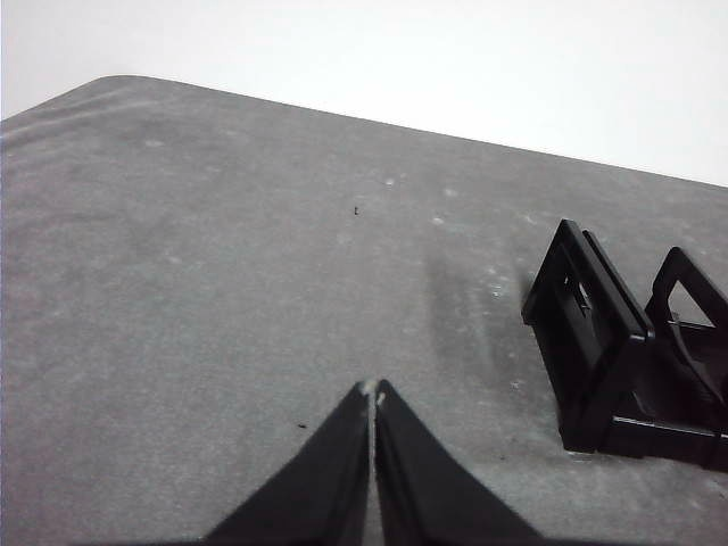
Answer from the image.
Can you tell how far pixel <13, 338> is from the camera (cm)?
27.5 cm
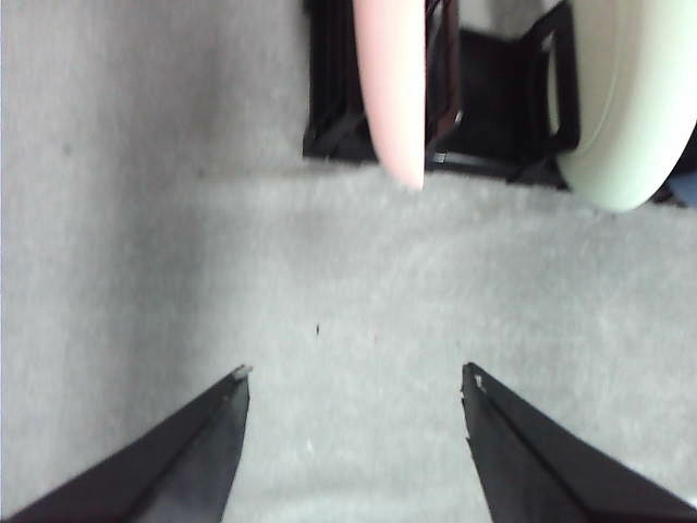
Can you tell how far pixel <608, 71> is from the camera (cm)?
28.7 cm
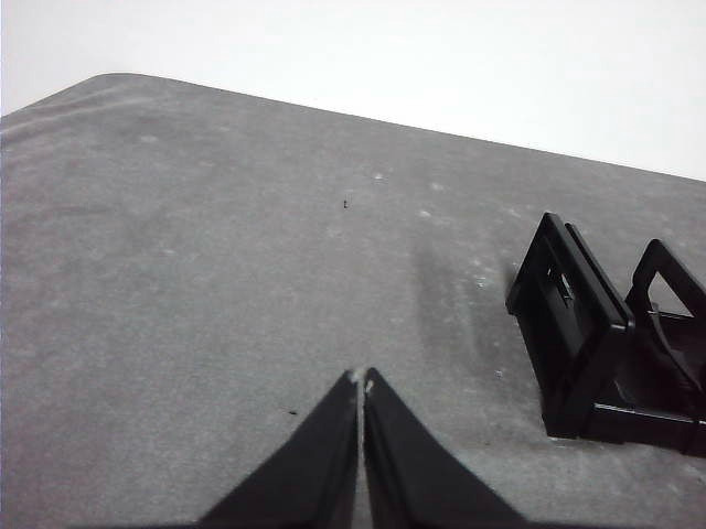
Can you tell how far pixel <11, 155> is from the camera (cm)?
43.6 cm
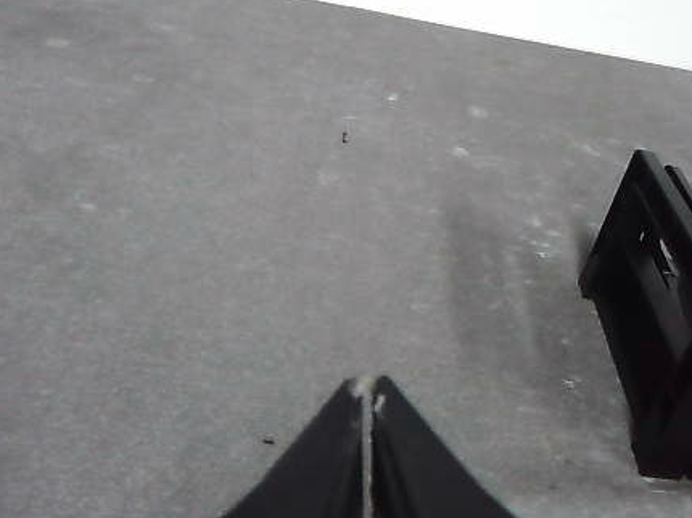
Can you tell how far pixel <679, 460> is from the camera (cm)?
27.1 cm
